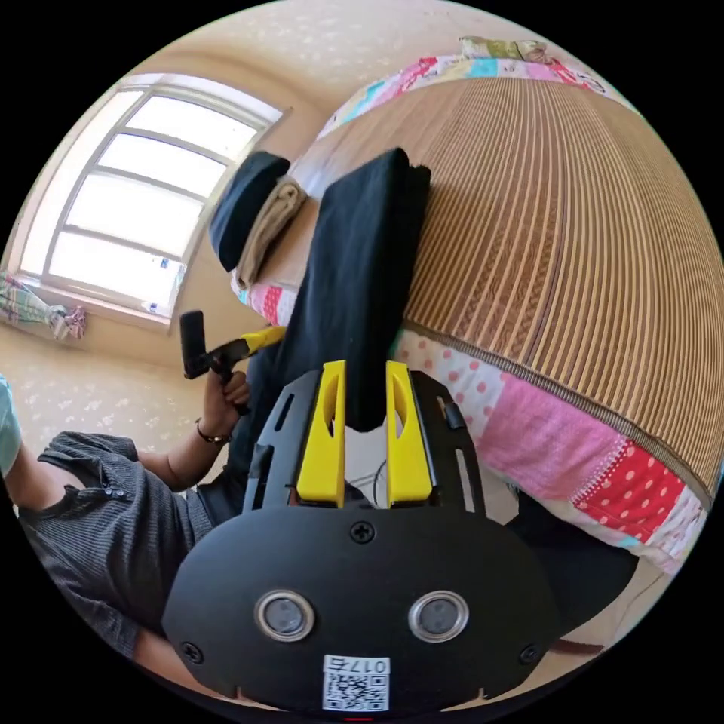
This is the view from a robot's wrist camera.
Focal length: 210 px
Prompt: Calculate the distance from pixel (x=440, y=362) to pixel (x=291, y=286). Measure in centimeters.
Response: roughly 39.3 cm

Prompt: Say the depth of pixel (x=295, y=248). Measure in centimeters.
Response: Roughly 52.7 cm.

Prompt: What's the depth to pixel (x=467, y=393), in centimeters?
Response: I'd estimate 19.2 cm.

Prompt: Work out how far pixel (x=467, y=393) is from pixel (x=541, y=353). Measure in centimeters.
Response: Somewhere around 8.0 cm.

